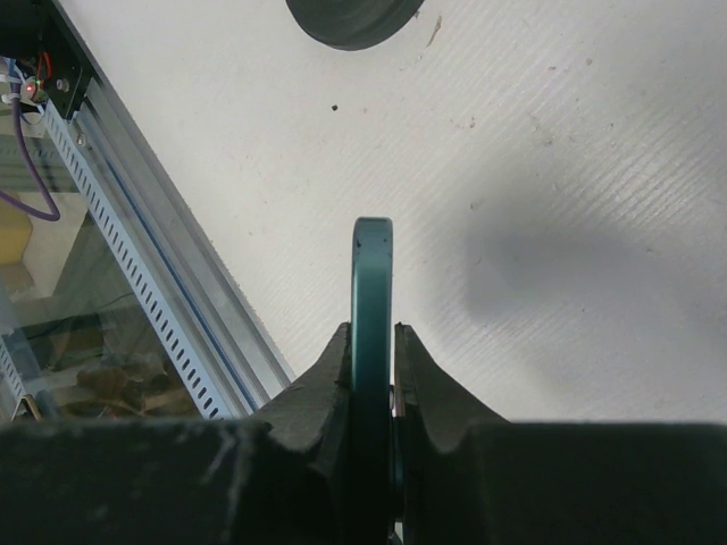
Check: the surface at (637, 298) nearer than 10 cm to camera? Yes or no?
no
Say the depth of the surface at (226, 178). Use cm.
The depth is 38.5 cm.
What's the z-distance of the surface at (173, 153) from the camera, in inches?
Estimated at 16.6 in.
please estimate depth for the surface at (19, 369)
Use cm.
Roughly 69.7 cm.
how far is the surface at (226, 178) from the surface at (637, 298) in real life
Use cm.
approx 29.7 cm
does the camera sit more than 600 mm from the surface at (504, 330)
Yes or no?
no
